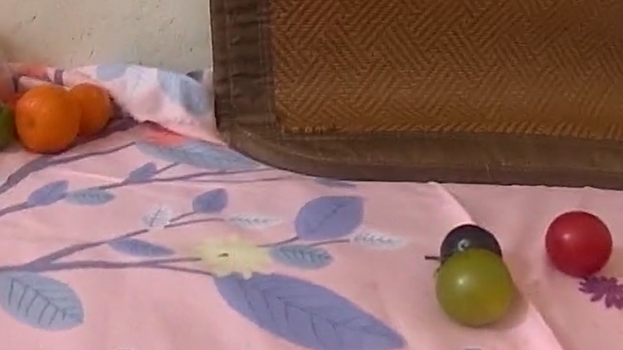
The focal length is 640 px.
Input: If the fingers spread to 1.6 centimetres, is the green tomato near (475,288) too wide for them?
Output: yes
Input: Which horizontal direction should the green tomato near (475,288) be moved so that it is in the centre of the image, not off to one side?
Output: left
